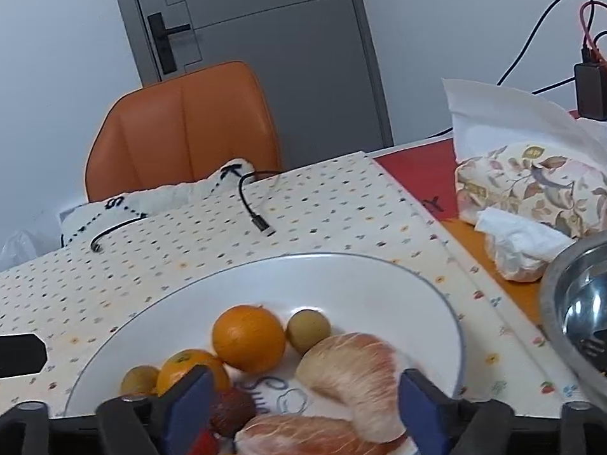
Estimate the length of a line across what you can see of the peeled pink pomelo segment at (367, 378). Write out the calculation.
Real span ≈ 3.6 cm
Edges: (344, 405), (395, 349)
Span in the image = √((395 - 344)² + (405 - 349)²) = 76 px
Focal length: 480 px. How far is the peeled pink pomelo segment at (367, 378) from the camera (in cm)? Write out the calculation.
Depth = focal length · real span / span in the image = 480 · 3.6 / 76 = 22.7 cm
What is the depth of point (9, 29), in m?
1.405
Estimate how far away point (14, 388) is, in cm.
32.1
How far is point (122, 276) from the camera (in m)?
0.461
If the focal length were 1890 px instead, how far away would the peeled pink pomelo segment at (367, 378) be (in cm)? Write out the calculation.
Depth = focal length · real span / span in the image = 1890 · 3.6 / 76 = 89.5 cm
